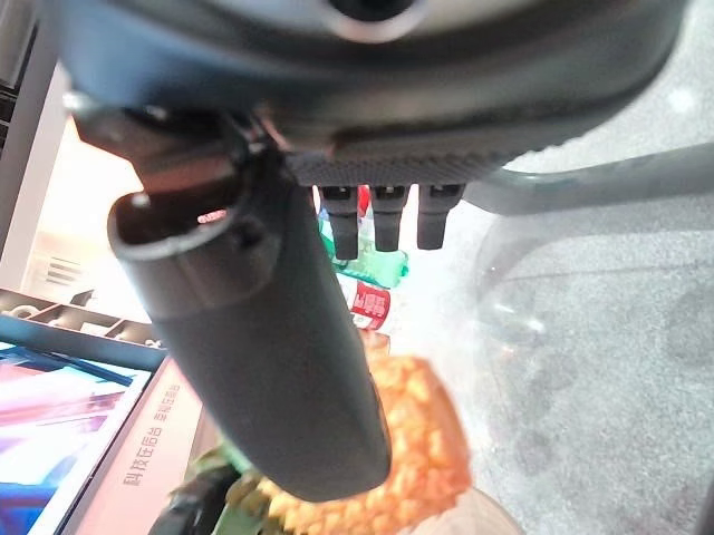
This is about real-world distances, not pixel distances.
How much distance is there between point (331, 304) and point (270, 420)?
2.7cm

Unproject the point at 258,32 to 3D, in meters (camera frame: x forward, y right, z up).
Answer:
(0.037, -0.011, 0.027)

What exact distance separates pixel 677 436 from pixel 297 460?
0.504 meters

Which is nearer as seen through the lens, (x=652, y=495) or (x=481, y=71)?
(x=481, y=71)

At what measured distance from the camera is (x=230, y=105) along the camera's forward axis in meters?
0.043

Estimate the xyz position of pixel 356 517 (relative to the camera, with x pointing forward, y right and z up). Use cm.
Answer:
(13.7, 0.0, -9.8)

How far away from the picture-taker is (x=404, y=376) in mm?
147

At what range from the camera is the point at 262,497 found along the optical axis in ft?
0.478

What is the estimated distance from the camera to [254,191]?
0.049 metres

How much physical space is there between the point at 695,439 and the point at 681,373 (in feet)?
0.239

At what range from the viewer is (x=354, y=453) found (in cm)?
8.6

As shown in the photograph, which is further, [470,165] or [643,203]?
[643,203]

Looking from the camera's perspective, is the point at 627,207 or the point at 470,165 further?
the point at 627,207

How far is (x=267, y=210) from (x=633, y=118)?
76.4 centimetres

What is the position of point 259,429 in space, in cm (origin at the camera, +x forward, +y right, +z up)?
(6.8, -2.0, -3.1)

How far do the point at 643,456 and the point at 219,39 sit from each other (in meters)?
0.565

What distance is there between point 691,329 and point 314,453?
0.526 meters

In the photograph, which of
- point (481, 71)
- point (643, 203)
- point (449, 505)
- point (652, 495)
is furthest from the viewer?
point (643, 203)

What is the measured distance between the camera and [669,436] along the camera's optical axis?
384 mm

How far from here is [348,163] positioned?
0.183 feet

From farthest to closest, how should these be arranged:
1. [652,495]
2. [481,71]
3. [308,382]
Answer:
[652,495], [308,382], [481,71]

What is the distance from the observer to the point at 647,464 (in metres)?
0.394

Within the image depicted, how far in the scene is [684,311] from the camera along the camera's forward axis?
16.27 inches
